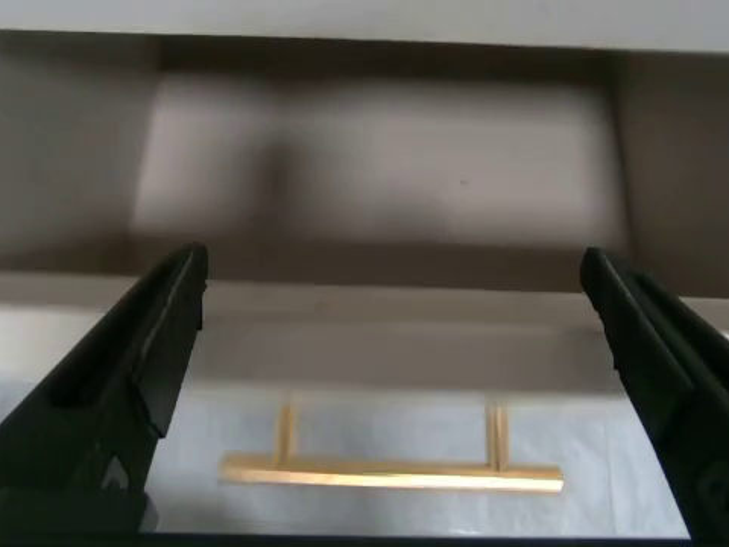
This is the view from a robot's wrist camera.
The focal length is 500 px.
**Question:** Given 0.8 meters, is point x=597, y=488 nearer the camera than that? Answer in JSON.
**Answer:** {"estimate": true}

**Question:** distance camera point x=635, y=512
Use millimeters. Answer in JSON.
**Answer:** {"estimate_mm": 574}

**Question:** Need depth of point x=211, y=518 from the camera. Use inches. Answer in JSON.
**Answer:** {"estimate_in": 22.8}

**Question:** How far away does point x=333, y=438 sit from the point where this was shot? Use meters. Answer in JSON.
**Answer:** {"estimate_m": 0.605}

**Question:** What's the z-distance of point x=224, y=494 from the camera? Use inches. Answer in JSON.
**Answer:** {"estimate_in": 23.1}

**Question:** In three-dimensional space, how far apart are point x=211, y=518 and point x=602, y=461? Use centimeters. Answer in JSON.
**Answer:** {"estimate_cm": 46.7}

